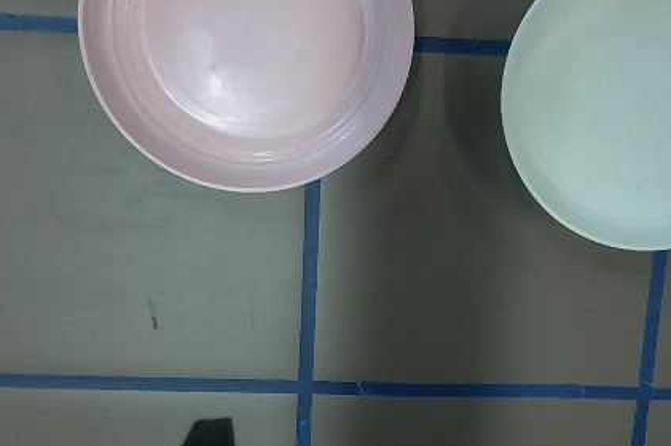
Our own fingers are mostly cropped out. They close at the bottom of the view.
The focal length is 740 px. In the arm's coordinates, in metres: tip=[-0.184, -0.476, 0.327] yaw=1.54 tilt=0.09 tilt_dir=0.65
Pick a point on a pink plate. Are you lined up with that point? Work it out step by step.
Pink plate: at (246, 21)
Spot straight below the gripper: (388, 164)
Offset right in the image ≈ -0.090 m
Offset up in the image ≈ 0.096 m
Image right, in the arm's axes = (cos(yaw), sin(yaw)) = (cos(1.54), sin(1.54)) = (0.031, 1.000)
Image up, in the arm's axes = (-sin(yaw), cos(yaw)) = (-1.000, 0.031)
Move = offset right × image right + offset up × image up = -0.090 × (0.031, 1.000) + 0.096 × (-1.000, 0.031) = (-0.099, -0.087) m
Goal = tip + move = (-0.184, -0.476) + (-0.099, -0.087) = (-0.283, -0.563) m
Distance to move = √((-0.099)² + (-0.087)²) = 0.132 m
Lined up (within 0.02 m)? 0.132 ≥ 0.02, so no
